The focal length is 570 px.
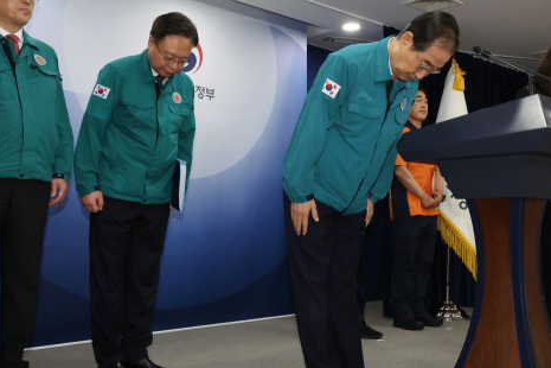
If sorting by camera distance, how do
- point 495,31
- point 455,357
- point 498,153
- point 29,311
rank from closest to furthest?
point 498,153 < point 29,311 < point 455,357 < point 495,31

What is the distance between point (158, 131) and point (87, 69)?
1284 millimetres

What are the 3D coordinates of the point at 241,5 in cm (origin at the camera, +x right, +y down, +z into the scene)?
(-25, -129, 408)

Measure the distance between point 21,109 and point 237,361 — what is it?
1.52 meters

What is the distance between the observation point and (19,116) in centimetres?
200

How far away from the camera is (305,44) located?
178 inches

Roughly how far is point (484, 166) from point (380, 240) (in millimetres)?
3950

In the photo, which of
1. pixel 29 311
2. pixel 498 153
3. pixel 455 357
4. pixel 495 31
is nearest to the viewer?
pixel 498 153

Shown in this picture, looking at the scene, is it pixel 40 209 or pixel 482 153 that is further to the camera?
pixel 40 209

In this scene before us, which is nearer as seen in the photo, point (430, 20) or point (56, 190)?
point (430, 20)

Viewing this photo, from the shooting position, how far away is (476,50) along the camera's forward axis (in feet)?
5.77

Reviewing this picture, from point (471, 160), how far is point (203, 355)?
1.76 meters

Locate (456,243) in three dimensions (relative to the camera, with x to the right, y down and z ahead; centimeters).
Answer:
(134, 44, 420)

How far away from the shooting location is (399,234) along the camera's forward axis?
384 cm

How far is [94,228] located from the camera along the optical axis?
228 cm

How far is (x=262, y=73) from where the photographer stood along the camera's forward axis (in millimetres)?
4181

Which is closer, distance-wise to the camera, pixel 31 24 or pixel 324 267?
pixel 324 267

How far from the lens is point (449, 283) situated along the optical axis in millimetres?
4569

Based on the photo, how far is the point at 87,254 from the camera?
10.9 feet

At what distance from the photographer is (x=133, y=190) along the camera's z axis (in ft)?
7.44

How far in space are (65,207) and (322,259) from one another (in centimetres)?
195

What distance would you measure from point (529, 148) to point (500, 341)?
0.60 metres

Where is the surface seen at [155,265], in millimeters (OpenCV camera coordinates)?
(-500, 339, 2392)
